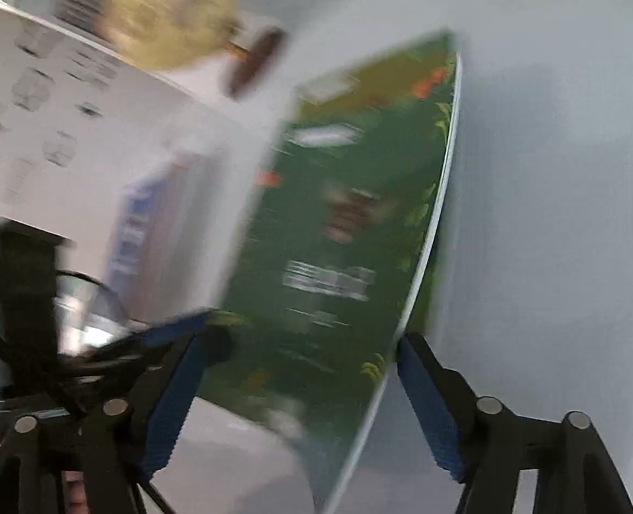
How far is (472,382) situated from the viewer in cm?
12.3

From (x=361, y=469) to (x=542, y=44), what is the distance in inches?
9.99

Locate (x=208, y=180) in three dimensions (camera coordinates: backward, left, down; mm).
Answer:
(-400, 135, -96)

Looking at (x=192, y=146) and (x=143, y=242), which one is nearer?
(x=143, y=242)

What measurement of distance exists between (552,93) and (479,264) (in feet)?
0.333

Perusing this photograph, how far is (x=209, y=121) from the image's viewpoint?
1.633 feet

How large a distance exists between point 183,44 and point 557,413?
1.589 ft

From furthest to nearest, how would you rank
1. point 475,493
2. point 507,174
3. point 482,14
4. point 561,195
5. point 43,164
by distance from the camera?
point 43,164, point 482,14, point 507,174, point 561,195, point 475,493

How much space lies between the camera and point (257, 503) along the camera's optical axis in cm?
17.5

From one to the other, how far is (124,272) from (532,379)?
0.447 meters

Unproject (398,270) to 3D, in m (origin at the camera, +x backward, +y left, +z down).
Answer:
(-0.142, -0.035, 0.006)

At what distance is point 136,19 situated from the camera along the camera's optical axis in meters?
0.283

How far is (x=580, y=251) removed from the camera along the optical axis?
105mm

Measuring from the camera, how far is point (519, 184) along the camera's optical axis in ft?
0.437

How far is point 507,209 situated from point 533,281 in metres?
0.036

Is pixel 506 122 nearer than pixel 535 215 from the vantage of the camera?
No

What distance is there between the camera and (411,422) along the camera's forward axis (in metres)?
0.135

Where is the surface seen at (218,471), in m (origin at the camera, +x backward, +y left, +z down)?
(-0.213, 0.073, 0.166)

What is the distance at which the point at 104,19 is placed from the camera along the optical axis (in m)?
0.293

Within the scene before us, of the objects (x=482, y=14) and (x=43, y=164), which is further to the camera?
(x=43, y=164)

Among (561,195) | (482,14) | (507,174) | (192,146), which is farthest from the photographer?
(192,146)

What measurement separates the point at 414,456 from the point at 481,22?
26.4 cm

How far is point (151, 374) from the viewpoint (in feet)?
0.281
